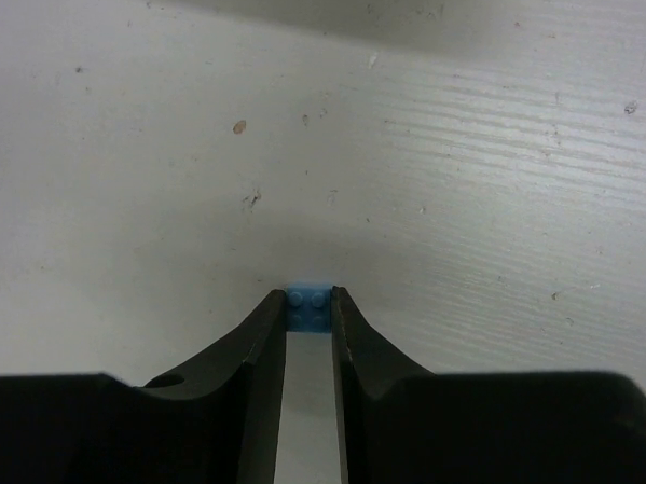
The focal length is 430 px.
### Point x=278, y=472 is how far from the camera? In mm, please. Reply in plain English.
Point x=278, y=472 lies at roughly 161 millimeters from the camera.

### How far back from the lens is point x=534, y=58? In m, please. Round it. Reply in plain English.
The z-distance from the camera to point x=534, y=58 is 0.14 meters.

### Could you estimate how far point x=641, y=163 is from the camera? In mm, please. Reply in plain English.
Looking through the camera, point x=641, y=163 is about 133 millimeters away.

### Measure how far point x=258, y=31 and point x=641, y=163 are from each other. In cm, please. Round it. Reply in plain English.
Taking depth into account, point x=258, y=31 and point x=641, y=163 are 13 centimeters apart.

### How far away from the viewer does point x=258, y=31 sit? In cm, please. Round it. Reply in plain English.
Point x=258, y=31 sits 15 centimeters from the camera.

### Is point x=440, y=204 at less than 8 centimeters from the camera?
No.

